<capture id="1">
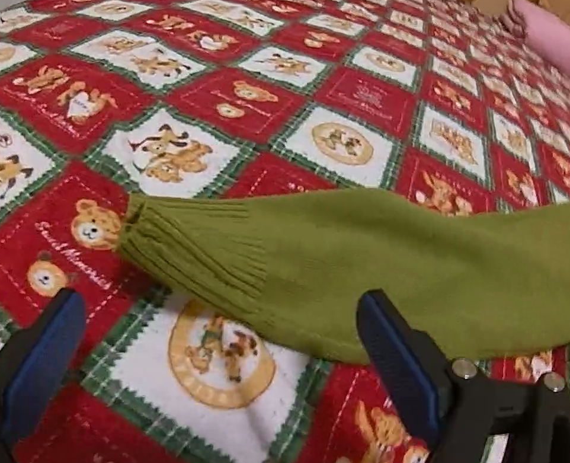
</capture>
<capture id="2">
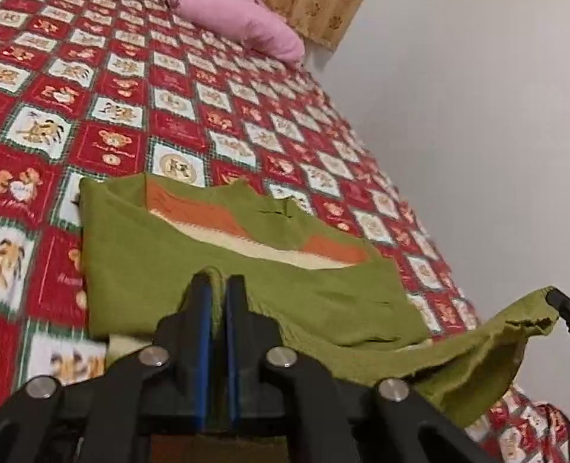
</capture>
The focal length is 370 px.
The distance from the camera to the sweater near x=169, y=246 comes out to 0.324 m.
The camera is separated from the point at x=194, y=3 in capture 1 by 0.438 m.
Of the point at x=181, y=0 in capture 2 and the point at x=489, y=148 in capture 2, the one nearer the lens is the point at x=181, y=0 in capture 2.
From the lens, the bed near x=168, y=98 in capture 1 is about 0.265 m away.
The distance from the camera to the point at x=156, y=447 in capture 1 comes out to 0.118 m.
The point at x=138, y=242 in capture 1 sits 0.125 m from the camera.
